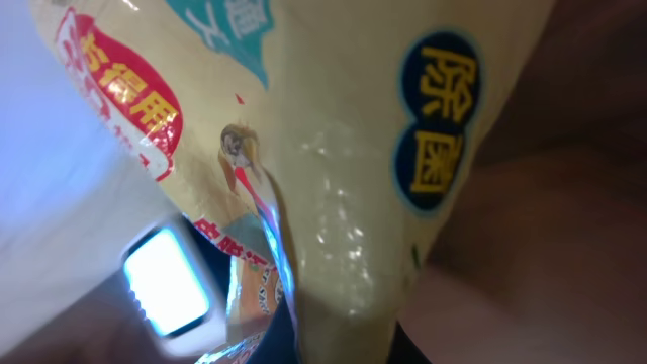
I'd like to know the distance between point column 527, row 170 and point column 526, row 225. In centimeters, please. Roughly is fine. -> 3 cm.
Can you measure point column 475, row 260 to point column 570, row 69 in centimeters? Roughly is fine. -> 13 cm.
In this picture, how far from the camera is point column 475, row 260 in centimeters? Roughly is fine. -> 21 cm.
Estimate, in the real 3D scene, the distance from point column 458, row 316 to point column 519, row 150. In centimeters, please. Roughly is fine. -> 11 cm.
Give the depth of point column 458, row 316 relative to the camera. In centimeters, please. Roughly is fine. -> 21 cm.
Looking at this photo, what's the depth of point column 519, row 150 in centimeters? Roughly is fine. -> 20 cm.
